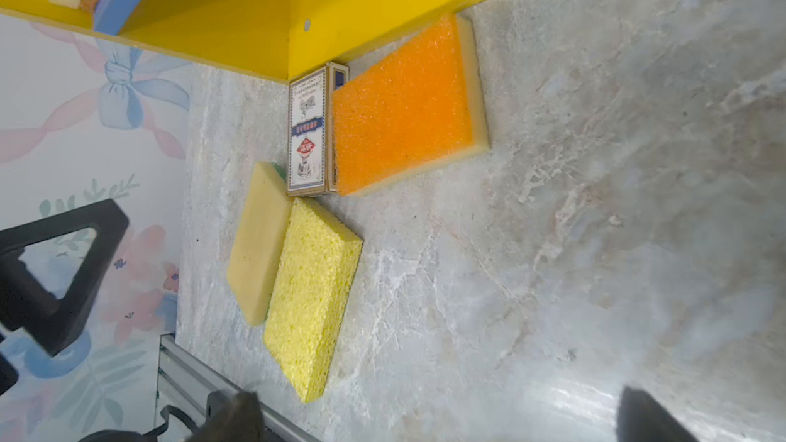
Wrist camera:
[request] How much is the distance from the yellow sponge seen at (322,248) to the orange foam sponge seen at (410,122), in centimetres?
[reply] 11.7 cm
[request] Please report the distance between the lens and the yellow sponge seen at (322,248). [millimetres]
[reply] 300 mm
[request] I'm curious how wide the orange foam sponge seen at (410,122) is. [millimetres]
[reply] 71 mm
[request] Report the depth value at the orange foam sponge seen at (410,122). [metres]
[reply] 0.240 m
